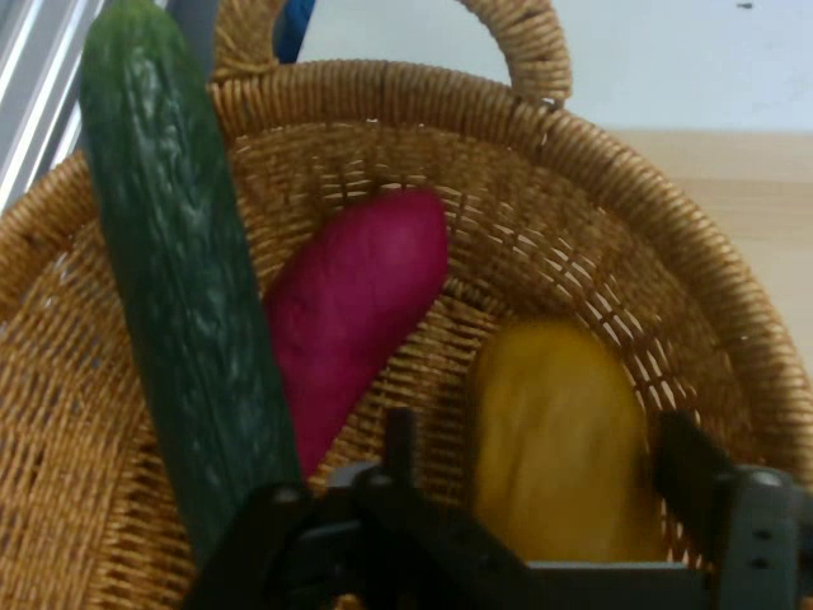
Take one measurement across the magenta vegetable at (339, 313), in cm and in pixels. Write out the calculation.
Real span ≈ 4.9 cm
Edge pixels: (281, 272), (394, 352)
Span in the image = √((394 − 281)² + (352 − 272)²) = 138 px
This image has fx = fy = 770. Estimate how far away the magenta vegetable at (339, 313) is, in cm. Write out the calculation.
Depth = focal length × real span / span in the image = 770 × 4.9 / 138 = 27.3 cm
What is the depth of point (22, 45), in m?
0.353
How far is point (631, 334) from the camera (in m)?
0.247
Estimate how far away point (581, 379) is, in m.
0.213
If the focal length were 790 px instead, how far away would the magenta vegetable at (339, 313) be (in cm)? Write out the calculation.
Depth = focal length × real span / span in the image = 790 × 4.9 / 138 = 28.1 cm
